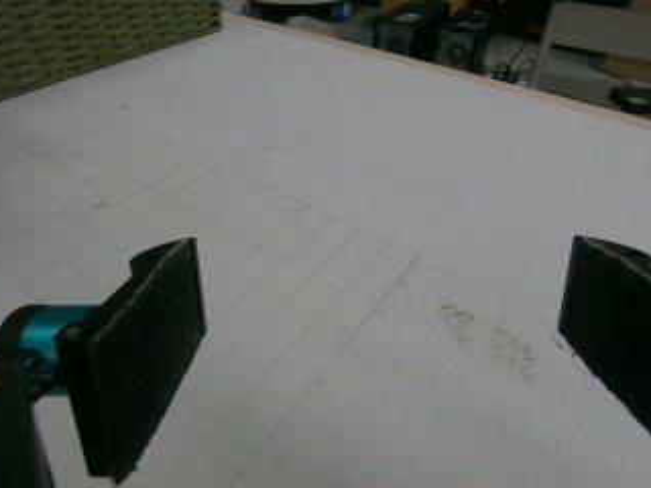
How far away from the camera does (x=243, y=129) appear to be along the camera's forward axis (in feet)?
1.17

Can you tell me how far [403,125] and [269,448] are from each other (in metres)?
0.28

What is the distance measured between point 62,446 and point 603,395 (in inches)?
8.69

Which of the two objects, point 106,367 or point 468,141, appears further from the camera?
point 468,141

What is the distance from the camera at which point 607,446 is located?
17.0 cm

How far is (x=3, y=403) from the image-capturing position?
0.06m

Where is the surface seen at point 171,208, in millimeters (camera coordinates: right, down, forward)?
(-96, -22, 280)

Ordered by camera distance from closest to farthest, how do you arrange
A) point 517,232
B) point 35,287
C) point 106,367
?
point 106,367 < point 35,287 < point 517,232

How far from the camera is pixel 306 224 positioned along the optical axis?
27.0cm

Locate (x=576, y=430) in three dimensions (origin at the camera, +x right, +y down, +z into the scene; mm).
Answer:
(102, 75, 175)

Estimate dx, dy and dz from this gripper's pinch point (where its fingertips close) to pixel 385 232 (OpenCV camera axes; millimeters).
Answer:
(25, -13, 152)

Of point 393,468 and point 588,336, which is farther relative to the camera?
point 393,468

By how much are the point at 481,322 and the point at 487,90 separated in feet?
0.96

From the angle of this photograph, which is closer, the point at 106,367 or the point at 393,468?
the point at 106,367

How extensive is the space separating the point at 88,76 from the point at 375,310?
15.25 inches

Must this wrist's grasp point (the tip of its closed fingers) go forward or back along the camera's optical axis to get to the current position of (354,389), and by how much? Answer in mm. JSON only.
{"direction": "forward", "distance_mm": 76}

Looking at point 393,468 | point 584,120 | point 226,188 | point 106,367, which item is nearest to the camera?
point 106,367

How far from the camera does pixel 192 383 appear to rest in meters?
0.19

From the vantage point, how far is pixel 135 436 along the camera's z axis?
0.235 ft

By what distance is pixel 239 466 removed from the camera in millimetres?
164

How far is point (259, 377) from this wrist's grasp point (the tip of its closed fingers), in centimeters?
10.3

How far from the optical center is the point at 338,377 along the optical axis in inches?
7.58

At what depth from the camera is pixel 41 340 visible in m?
0.07

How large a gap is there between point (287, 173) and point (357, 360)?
0.511 ft

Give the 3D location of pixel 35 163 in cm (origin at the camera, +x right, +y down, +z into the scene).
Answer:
(-20.6, -5.7, 31.7)

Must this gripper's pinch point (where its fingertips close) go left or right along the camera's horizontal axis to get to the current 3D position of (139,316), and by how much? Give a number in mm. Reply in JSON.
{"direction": "left", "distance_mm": 42}
